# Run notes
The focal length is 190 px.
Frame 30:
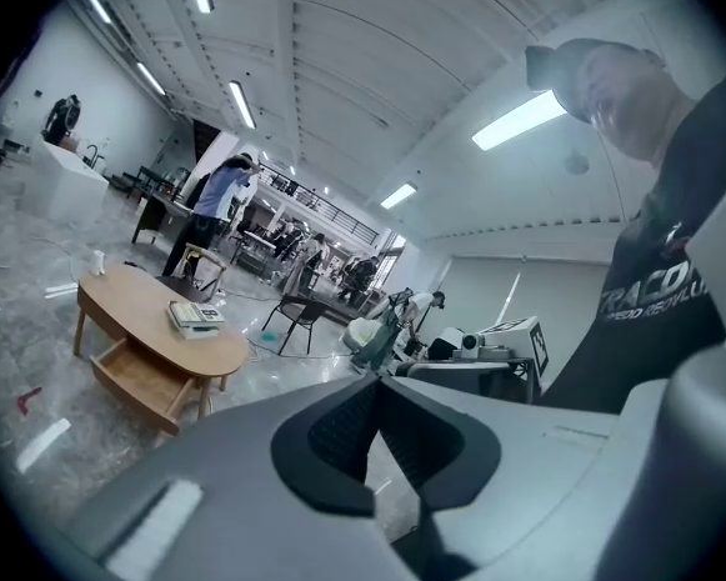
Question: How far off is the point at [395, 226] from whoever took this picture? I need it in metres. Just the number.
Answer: 4.56

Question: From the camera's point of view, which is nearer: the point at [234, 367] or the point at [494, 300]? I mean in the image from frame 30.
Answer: point at [234, 367]

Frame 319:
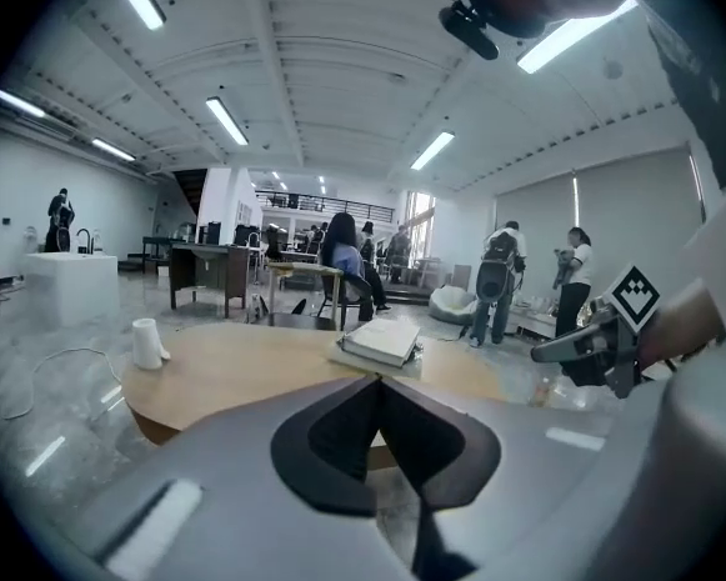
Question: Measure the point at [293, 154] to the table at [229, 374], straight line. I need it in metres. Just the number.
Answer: 4.53

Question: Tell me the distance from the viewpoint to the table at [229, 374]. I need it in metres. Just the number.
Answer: 0.38

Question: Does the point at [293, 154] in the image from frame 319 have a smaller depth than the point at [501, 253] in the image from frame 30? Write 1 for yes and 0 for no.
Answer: 0

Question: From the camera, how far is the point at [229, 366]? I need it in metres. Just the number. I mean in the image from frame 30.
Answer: 0.72

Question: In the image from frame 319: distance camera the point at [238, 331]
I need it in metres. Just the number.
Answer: 0.60

